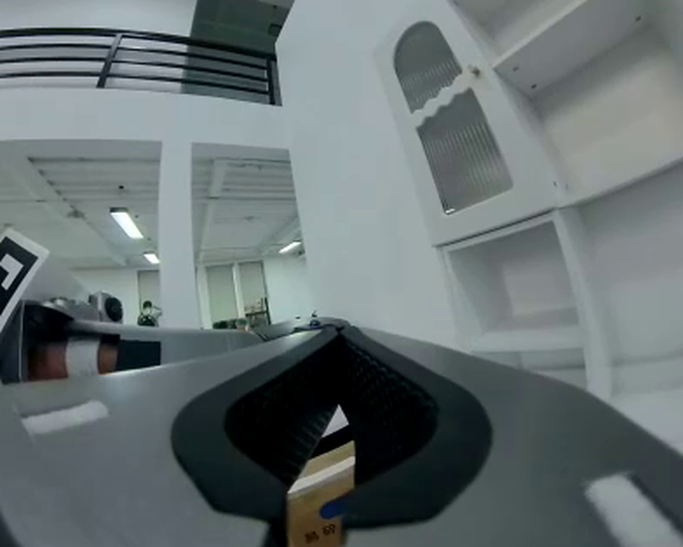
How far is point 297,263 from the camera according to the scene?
5.870m

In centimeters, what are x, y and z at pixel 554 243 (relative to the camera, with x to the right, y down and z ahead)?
(54.7, -5.0, 56.8)

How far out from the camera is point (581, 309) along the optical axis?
1.235 feet

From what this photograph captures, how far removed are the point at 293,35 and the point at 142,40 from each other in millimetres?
1503

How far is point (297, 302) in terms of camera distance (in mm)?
5701

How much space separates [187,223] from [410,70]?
60.69 inches

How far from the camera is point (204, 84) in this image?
180.6cm

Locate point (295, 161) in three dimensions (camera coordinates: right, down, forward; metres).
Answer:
(-0.363, -0.851, 1.873)

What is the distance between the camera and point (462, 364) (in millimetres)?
85

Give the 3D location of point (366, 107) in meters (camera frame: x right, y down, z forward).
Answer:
(0.121, -0.779, 1.072)

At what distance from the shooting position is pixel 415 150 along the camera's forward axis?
1.966ft

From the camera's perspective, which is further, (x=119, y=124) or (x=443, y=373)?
(x=119, y=124)

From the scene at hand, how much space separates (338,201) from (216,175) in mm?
1598

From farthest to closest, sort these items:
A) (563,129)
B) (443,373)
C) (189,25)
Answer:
(189,25) → (563,129) → (443,373)

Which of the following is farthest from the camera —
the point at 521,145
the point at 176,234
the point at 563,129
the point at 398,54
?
the point at 176,234

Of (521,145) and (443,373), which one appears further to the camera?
(521,145)

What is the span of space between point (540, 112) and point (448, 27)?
1.065ft

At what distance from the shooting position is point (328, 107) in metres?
1.354

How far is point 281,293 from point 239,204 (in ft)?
9.016

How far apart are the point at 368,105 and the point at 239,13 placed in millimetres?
3972

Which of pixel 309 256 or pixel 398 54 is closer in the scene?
pixel 398 54

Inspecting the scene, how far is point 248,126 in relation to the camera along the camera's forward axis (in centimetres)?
176.4

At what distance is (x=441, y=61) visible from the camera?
1.507 ft
